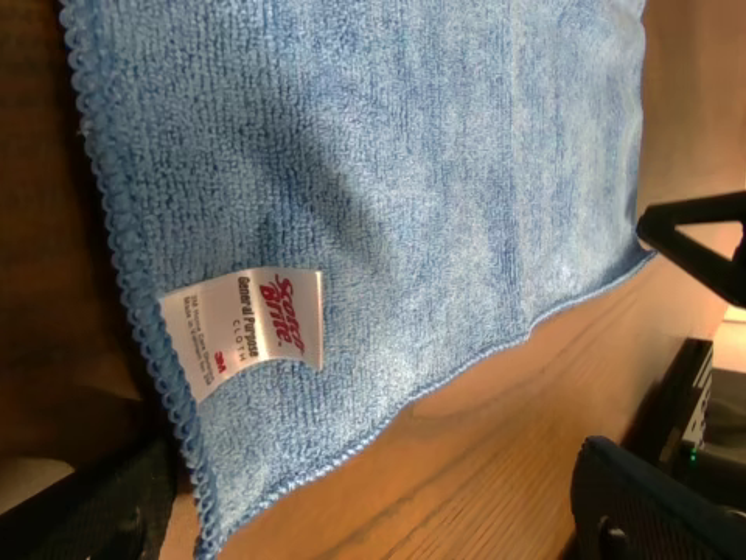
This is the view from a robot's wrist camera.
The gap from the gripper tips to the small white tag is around 0.04 metres.
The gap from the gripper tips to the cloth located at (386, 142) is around 0.08 metres.
